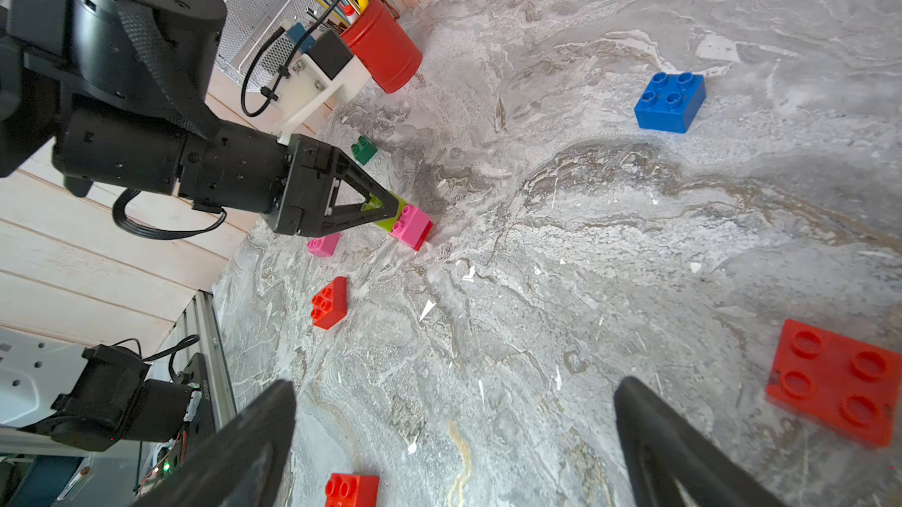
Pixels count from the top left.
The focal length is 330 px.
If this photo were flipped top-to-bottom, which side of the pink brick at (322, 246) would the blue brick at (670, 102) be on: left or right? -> Right.
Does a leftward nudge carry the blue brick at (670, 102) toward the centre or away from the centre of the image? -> Toward the centre.
